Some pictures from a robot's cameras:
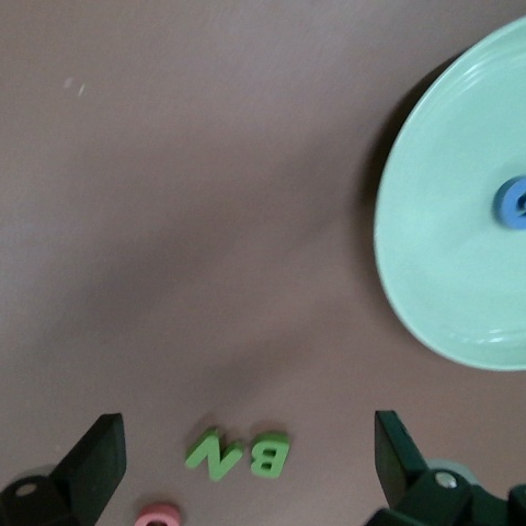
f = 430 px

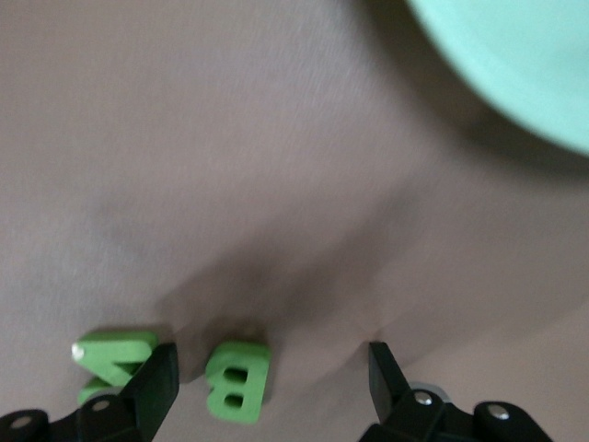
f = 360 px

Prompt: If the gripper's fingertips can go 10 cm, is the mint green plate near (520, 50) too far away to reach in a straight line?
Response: Yes

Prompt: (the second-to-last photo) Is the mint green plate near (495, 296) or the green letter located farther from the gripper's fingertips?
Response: mint green plate

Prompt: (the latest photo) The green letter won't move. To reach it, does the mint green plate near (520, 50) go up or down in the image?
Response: down

